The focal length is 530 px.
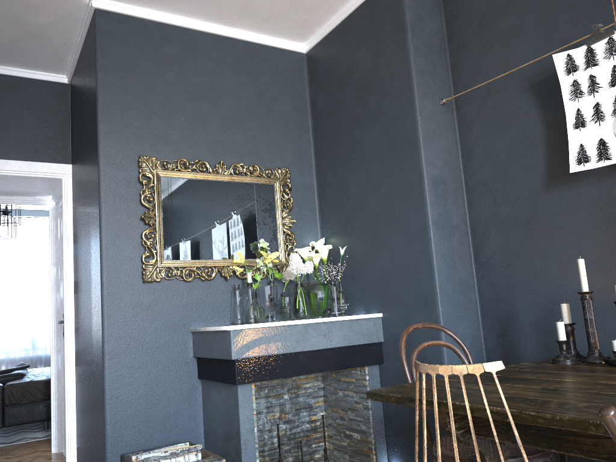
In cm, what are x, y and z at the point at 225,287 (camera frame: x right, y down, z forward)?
(-53, 31, 340)

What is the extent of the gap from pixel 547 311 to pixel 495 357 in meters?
0.42

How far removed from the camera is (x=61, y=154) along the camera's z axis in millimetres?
4101

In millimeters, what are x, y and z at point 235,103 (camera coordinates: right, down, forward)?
(-497, -934, 3655)

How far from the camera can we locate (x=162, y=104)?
133 inches

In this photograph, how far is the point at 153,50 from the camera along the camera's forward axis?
3411 mm

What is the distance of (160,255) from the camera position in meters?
3.19

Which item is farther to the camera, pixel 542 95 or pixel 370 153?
pixel 370 153

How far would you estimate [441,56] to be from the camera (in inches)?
125

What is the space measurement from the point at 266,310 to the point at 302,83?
5.76 ft

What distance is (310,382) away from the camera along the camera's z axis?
3.56 meters

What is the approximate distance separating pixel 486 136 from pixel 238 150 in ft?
5.26

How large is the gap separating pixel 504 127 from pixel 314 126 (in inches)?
58.6

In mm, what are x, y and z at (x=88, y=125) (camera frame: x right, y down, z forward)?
(-1409, -733, 3427)

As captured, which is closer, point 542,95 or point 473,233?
point 542,95

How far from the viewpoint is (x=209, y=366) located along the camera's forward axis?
306 cm

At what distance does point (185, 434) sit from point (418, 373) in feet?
7.05

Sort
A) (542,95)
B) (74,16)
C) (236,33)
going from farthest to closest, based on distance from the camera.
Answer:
(236,33) → (74,16) → (542,95)

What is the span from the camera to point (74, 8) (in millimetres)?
3329

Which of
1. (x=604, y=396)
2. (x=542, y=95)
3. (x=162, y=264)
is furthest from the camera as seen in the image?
(x=162, y=264)

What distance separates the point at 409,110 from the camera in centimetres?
303

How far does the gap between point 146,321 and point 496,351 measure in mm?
1979
